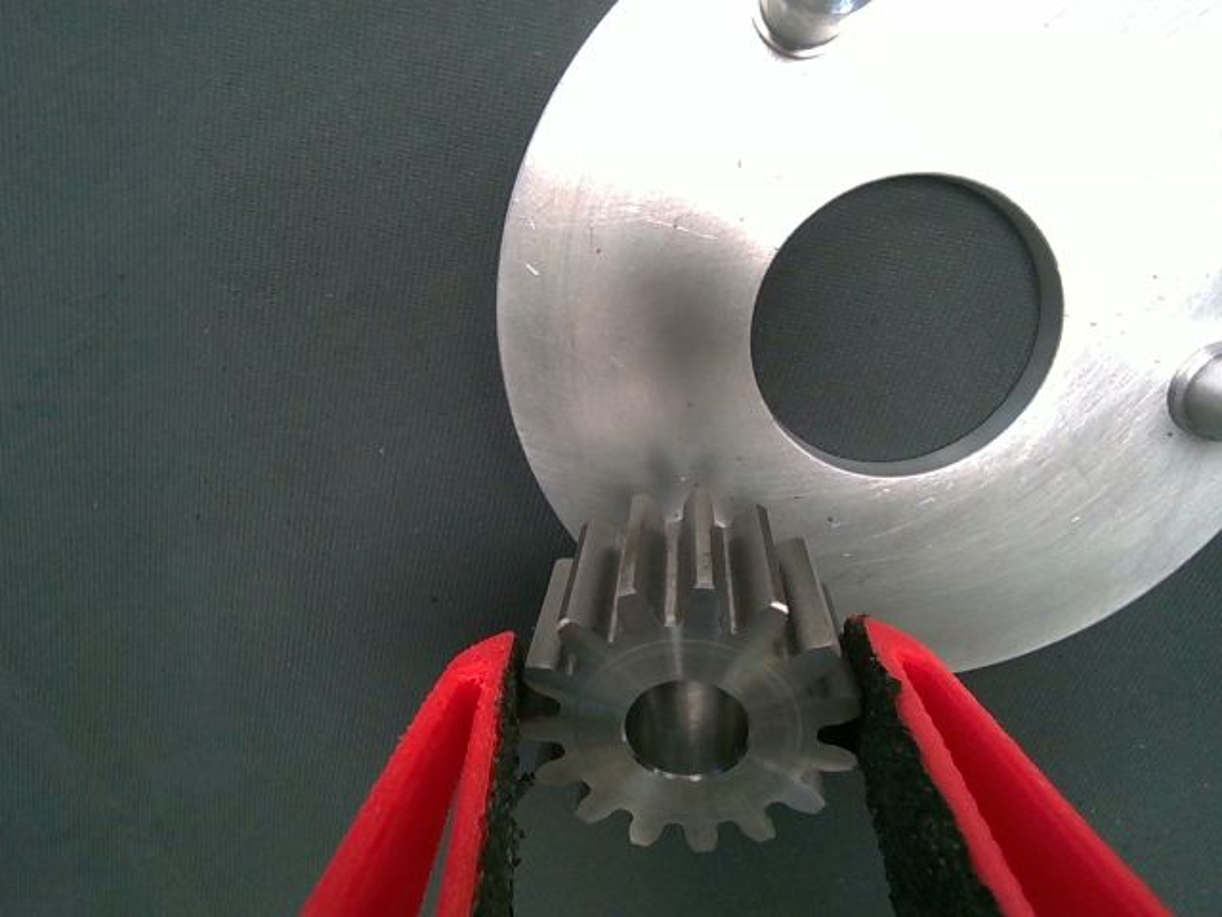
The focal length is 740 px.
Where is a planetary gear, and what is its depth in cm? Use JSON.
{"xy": [686, 719], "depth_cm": 9.5}
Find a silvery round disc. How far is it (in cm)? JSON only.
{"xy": [629, 308], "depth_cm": 12.3}
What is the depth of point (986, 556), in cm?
13.4
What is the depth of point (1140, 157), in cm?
10.8
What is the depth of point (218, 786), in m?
0.178
